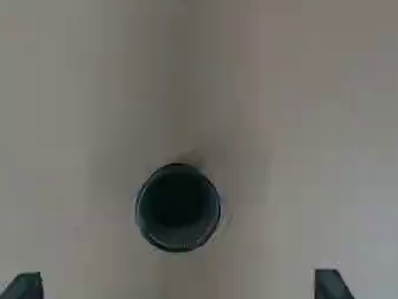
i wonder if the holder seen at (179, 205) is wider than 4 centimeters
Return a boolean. true
